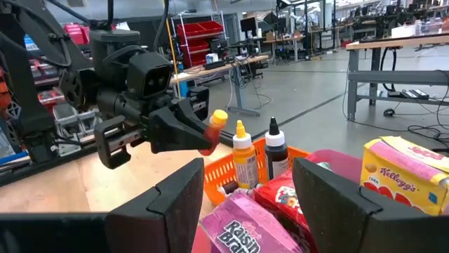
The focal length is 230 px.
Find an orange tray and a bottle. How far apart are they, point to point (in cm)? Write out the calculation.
Orange tray: at (220, 169), depth ≈ 36.7 cm
Bottle: at (243, 150), depth ≈ 33.5 cm
Offset across the image ≈ 4.8 cm
Depth offset = 36.7 - 33.5 = 3.2 cm
Total distance = √(offset across the image² + depth offset²) = √(4.8² + 3.2²) = 5.8 cm
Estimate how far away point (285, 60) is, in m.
6.32
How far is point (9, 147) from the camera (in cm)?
209.8
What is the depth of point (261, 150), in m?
0.41
